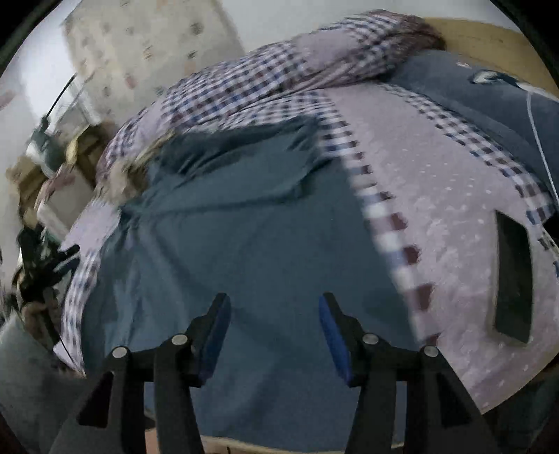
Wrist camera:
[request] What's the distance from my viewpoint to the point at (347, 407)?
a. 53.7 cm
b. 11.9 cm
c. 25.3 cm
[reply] b.
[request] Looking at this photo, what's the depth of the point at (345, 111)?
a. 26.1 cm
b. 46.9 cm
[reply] b.
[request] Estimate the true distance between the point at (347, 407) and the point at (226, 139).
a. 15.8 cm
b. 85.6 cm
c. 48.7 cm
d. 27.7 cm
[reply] c.
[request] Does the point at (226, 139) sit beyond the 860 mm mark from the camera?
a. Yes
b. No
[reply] b.
